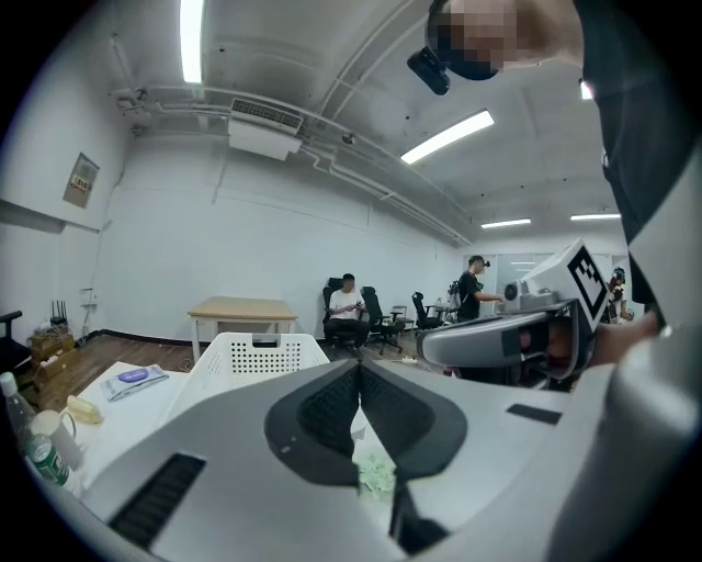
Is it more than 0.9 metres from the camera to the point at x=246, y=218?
Yep.

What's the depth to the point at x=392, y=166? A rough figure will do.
3.0 metres.

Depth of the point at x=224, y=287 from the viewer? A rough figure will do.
2.0 metres.

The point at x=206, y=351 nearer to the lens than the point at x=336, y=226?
Yep.

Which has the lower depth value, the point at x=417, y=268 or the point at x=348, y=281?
The point at x=348, y=281.

